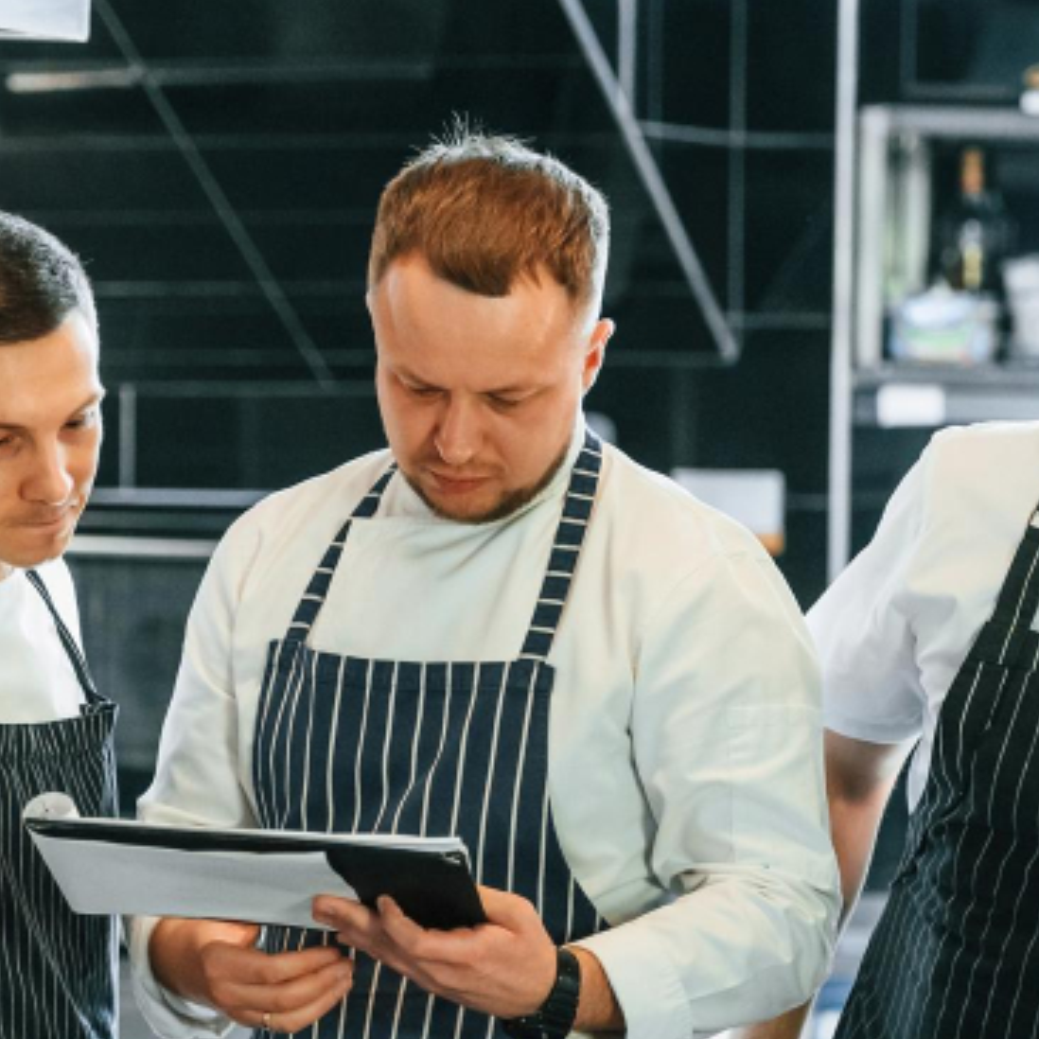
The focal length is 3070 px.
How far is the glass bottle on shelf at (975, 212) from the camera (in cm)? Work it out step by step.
Edge pixels: (985, 150), (960, 291)
Real span ≈ 32.4 cm
Apparent span = √((985 − 960)² + (291 − 150)²) = 143 px
Depth = focal length × real span / apparent span = 3070 × 32.4 / 143 = 695.6 cm
